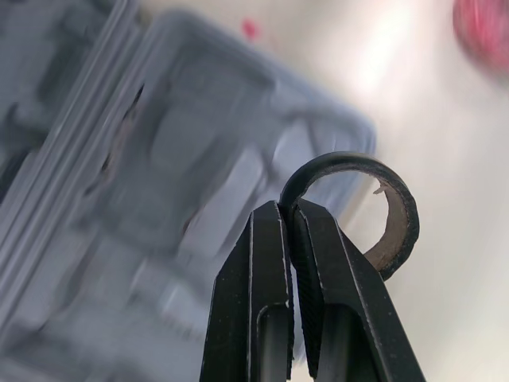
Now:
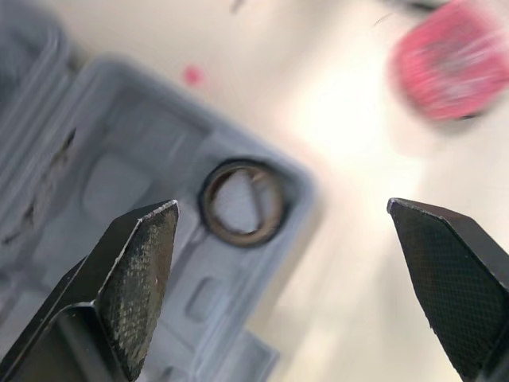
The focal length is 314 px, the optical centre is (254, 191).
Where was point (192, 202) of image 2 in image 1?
[255, 154]
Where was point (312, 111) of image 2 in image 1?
[370, 63]
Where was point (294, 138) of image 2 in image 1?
[352, 90]
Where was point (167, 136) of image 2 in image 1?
[230, 89]
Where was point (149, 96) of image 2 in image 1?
[213, 49]
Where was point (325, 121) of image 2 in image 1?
[383, 73]
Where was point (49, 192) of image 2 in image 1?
[121, 146]
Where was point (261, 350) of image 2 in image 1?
hidden
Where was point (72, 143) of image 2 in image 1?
[141, 98]
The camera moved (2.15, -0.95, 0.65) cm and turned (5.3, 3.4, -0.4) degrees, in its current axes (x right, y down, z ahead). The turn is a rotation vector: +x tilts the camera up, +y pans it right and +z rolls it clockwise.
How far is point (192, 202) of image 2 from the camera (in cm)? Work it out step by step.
In image 1: (255, 154)
Lens distortion: small
With the camera's turn undone = (255, 154) rotated by (-5.3, -3.4, 0.4) degrees = (237, 183)
Disparity in x = 237 - 192 = 45 px
Pixels from centre = 237 - 254 = -17 px
Depth = (focal length × move right - pixels from centre × move ahead) / disparity = (314 × 2.15 - (-17) × 0.65) / 45 = (675.1 - (-11.05)) / 45 = 686.15 / 45 = 15.2 cm
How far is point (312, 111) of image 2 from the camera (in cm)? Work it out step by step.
In image 1: (370, 63)
Lens distortion: small
With the camera's turn undone = (370, 63) rotated by (-5.3, -3.4, 0.4) degrees = (347, 99)
Disparity in x = 347 - 312 = 35 px
Pixels from centre = 347 - 254 = 93 px
Depth = (focal length × move right - pixels from centre × move ahead) / disparity = (314 × 2.15 - 93 × 0.65) / 35 = (675.1 - 60.45) / 35 = 614.65 / 35 = 17.6 cm
